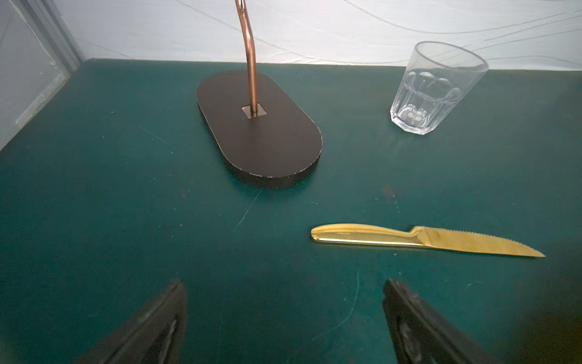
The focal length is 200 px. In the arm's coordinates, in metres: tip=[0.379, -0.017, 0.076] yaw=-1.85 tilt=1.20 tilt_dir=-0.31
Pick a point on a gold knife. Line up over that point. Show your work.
Gold knife: pixel (422, 240)
Going straight down, the gripper lands at: (281, 320)
Gap right in the picture ≈ 0.129 m
Gap up in the picture ≈ 0.060 m
Picture right, in the arm's axes = (cos(yaw), sin(yaw)) = (cos(-1.85), sin(-1.85)) = (-0.276, -0.961)
Picture up, in the arm's axes = (-sin(yaw), cos(yaw)) = (0.961, -0.276)
Move = gap right × picture right + gap up × picture up = 0.129 × (-0.276, -0.961) + 0.060 × (0.961, -0.276) = (0.022, -0.141) m
New position = tip + move = (0.379, -0.017) + (0.022, -0.141) = (0.401, -0.158) m
Distance to move = √(0.022² + (-0.141)²) = 0.143 m
Lined up already (within 0.02 m)? 0.143 ≥ 0.02, so no
